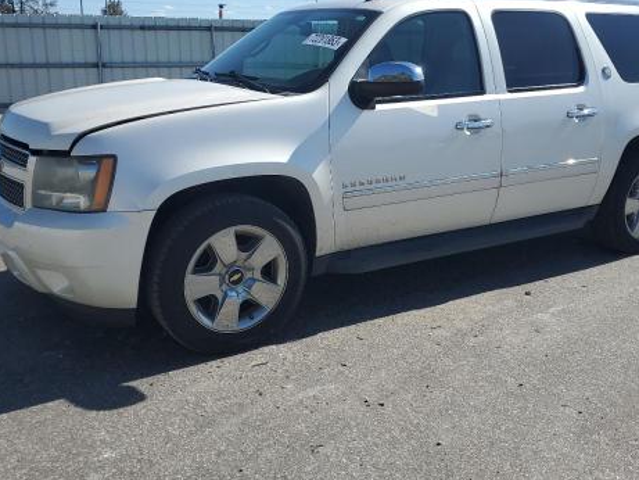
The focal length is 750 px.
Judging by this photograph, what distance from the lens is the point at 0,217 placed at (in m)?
3.89

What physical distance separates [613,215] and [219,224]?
327 cm

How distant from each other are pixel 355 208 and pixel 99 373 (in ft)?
5.20

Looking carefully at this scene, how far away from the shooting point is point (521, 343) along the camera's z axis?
4090 millimetres

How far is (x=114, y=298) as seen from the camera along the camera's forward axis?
3.63m

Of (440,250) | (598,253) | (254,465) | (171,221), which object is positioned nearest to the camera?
(254,465)

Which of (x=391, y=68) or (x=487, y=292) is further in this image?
(x=487, y=292)

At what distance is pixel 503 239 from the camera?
4905 millimetres

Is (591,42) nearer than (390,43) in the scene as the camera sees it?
No

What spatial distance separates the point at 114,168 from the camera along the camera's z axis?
3.49 meters

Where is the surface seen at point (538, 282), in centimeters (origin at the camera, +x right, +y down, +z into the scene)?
(152, 29, 513)

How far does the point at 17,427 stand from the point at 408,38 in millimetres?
2890

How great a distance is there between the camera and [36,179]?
143 inches

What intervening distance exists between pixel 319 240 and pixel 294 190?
0.33 m

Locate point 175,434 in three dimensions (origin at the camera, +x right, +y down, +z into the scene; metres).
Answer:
(-0.60, 0.81, 3.16)

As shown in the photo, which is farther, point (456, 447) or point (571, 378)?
point (571, 378)

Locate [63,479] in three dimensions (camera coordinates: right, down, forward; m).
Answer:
(-0.95, 0.88, 2.84)

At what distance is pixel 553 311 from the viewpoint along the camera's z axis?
15.0 feet

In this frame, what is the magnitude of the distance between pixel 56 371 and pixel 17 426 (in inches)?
21.5

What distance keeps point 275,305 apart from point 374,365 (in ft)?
2.05

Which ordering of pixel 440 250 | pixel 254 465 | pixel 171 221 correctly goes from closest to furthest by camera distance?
pixel 254 465, pixel 171 221, pixel 440 250

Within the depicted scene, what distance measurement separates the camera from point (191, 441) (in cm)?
310

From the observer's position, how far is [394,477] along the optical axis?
2847 millimetres
